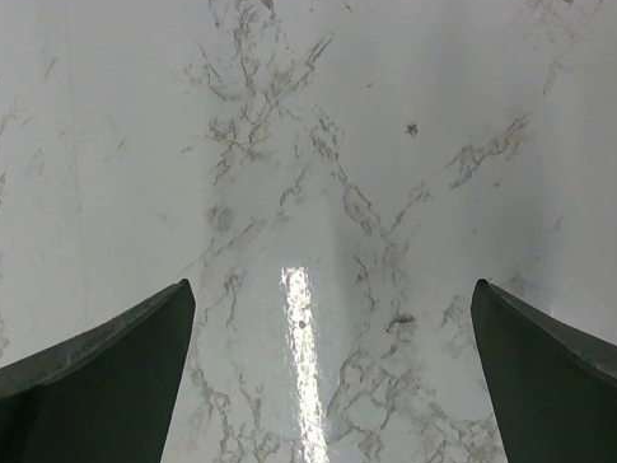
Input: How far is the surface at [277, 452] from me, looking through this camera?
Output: Roughly 226 mm
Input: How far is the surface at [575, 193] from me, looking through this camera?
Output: Roughly 188 mm
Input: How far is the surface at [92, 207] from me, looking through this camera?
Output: Roughly 259 mm
